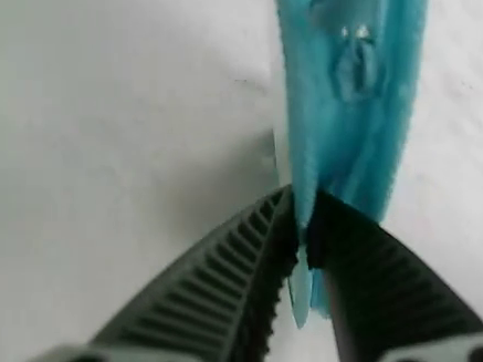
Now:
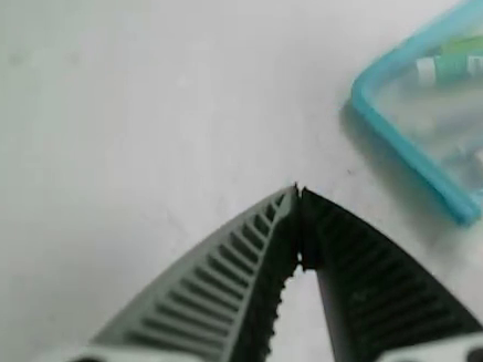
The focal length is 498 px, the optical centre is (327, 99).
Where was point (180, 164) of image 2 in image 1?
[61, 80]
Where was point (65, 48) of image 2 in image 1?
out of view
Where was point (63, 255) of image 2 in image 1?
out of view
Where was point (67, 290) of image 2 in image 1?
out of view
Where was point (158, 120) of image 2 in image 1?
[29, 30]
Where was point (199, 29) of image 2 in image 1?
out of view
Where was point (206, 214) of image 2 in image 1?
[96, 132]
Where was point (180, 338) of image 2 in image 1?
on the gripper
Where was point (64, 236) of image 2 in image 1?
out of view
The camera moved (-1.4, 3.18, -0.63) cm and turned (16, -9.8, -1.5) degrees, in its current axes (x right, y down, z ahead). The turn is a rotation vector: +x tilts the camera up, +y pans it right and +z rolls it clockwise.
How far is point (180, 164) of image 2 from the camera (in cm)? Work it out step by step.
In image 1: (61, 80)
Lens distortion: small
Corrected for the turn = (61, 80) rotated by (-16, 9.8, 1.5) degrees = (156, 212)
Parallax in y = 212 - 164 = 48 px
Pixels from centre = 212 - 99 = 113 px
Depth = (focal length * move down - pixels from centre * move ahead) / parallax = (498 * 3.18 - 113 * (-0.63)) / 48 = (1583.64 - (-71.19)) / 48 = 1654.83 / 48 = 34.5 cm
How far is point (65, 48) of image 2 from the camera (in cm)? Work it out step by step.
In image 1: out of view, so can't triangulate
Estimated depth ~ 41.6 cm
